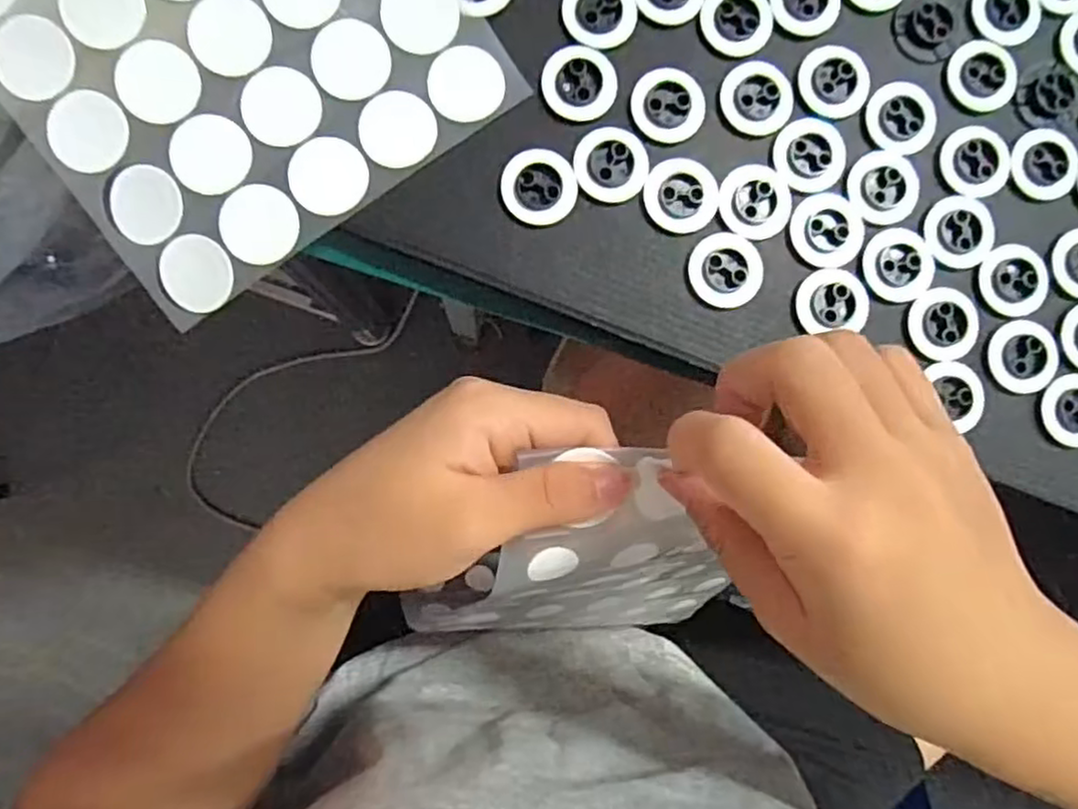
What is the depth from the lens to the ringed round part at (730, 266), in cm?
26.3
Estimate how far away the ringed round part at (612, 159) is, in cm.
26.0
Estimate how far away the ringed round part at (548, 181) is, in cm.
25.9
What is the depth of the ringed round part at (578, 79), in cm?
26.0
